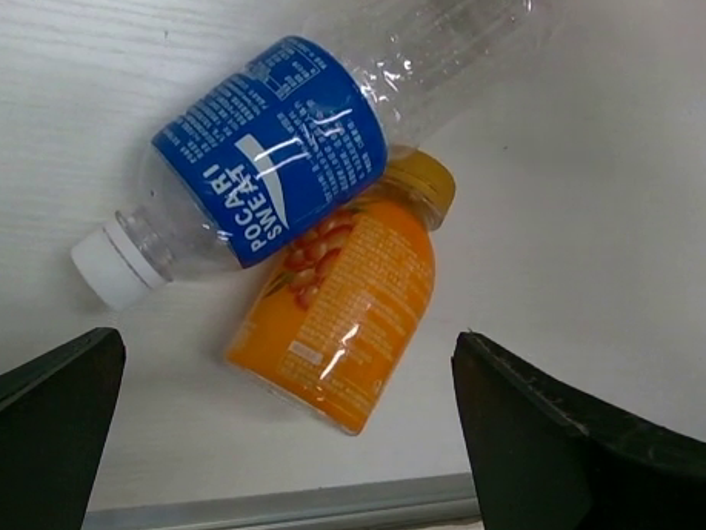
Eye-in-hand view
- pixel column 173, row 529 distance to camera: 11.2 in
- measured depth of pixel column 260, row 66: 8.2 in
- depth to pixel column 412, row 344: 12.5 in
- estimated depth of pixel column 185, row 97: 9.5 in
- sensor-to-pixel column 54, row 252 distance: 9.1 in
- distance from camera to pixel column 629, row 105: 13.5 in
